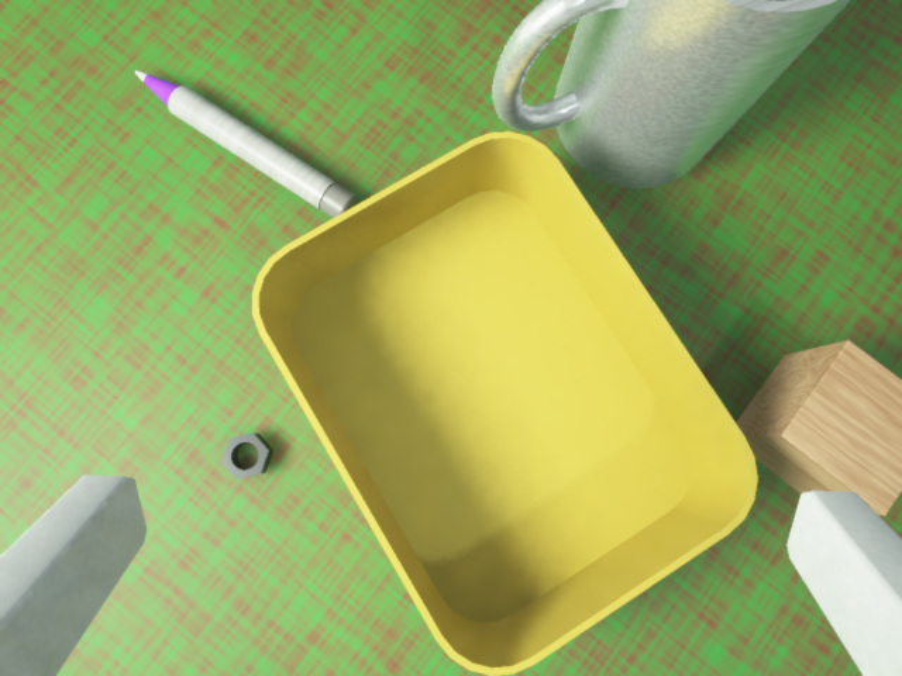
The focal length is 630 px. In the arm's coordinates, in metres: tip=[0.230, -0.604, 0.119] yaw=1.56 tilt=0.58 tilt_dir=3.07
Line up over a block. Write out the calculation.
Block: at (830, 424)
Where the gripper would land: (447, 463)
Error right in the picture ≈ 0.130 m
Error up in the picture ≈ 0.017 m
Picture right, in the arm's axes = (cos(yaw), sin(yaw)) = (cos(1.56), sin(1.56)) = (0.011, 1.000)
Picture up, in the arm's axes = (-sin(yaw), cos(yaw)) = (-1.000, 0.011)
Move = error right × picture right + error up × picture up = 0.130 × (0.011, 1.000) + 0.017 × (-1.000, 0.011) = (-0.016, 0.130) m
Goal = tip + move = (0.230, -0.604) + (-0.016, 0.130) = (0.214, -0.474) m
Length of the move = √((-0.016)² + 0.130²) = 0.131 m
Lined up already (within 0.02 m)? 0.131 ≥ 0.02, so no
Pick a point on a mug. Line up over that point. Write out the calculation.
Mug: at (653, 76)
Where the gripper would land: (447, 463)
Error right in the picture ≈ 0.061 m
Error up in the picture ≈ 0.124 m
Picture right, in the arm's axes = (cos(yaw), sin(yaw)) = (cos(1.56), sin(1.56)) = (0.011, 1.000)
Picture up, in the arm's axes = (-sin(yaw), cos(yaw)) = (-1.000, 0.011)
Move = error right × picture right + error up × picture up = 0.061 × (0.011, 1.000) + 0.124 × (-1.000, 0.011) = (-0.123, 0.062) m
Goal = tip + move = (0.230, -0.604) + (-0.123, 0.062) = (0.107, -0.542) m
Length of the move = √((-0.123)² + 0.062²) = 0.138 m
Lined up already (within 0.02 m)? 0.138 ≥ 0.02, so no
